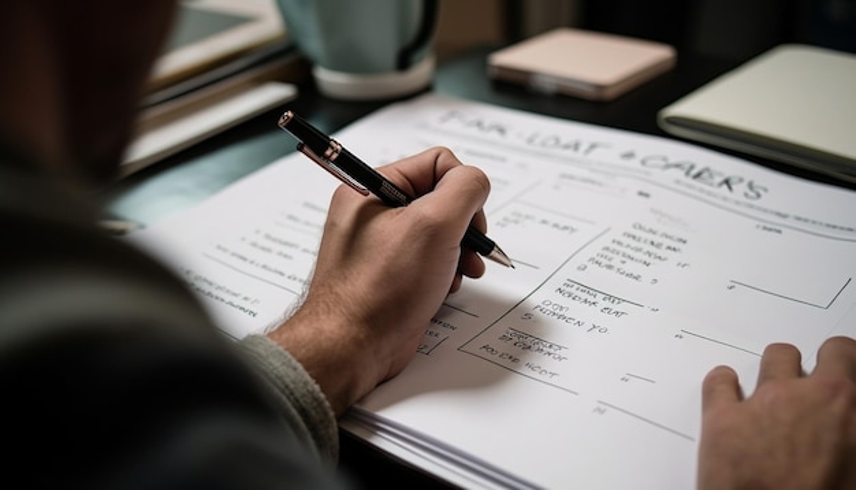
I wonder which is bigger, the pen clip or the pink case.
The pink case.
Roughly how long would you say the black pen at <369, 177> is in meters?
0.136 meters.
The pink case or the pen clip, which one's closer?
The pen clip.
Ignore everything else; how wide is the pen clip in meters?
0.004 meters.
